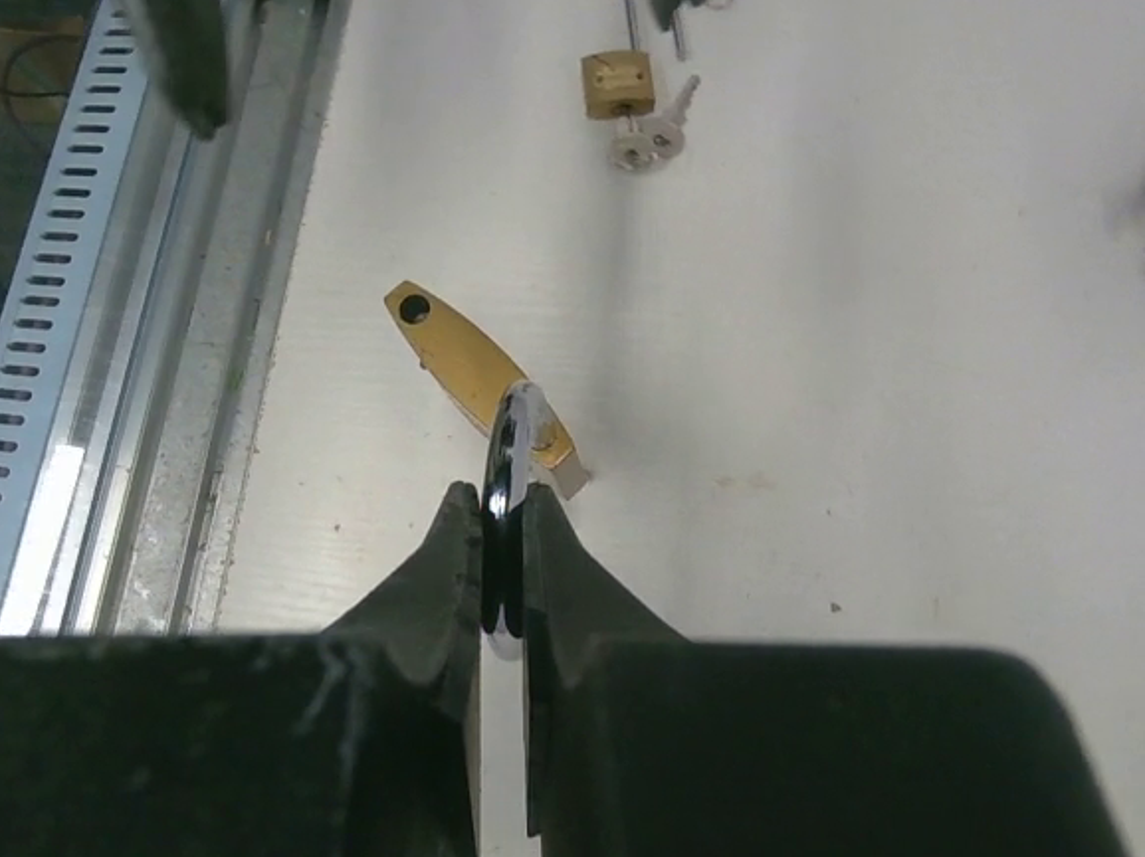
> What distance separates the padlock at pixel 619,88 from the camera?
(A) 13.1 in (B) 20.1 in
A
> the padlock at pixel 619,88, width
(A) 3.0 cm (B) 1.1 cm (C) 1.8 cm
A
